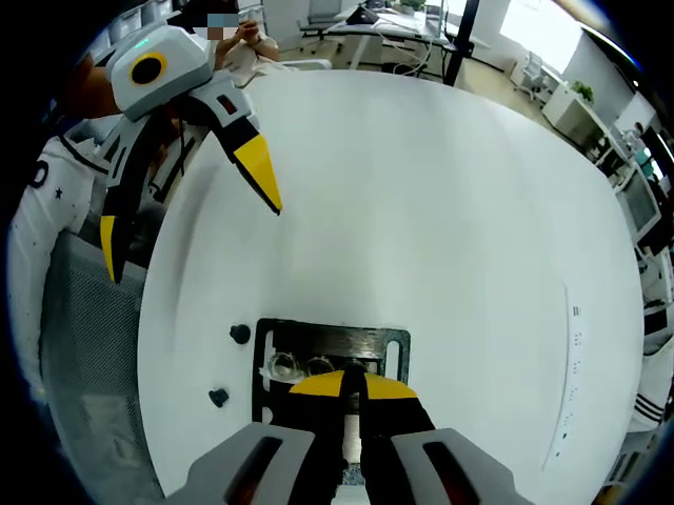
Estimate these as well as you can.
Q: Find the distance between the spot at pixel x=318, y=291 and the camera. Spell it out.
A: Twenty-one centimetres
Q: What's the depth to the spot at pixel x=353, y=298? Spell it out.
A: Twenty centimetres
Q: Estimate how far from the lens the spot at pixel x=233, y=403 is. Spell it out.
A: Seventeen centimetres
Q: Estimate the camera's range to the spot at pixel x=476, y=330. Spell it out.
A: Nineteen centimetres
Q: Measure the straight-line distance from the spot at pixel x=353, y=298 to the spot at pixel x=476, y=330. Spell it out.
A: Thirteen centimetres
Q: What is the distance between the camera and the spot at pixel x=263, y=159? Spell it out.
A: Twelve centimetres
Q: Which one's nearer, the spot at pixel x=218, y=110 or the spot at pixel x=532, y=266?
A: The spot at pixel x=218, y=110
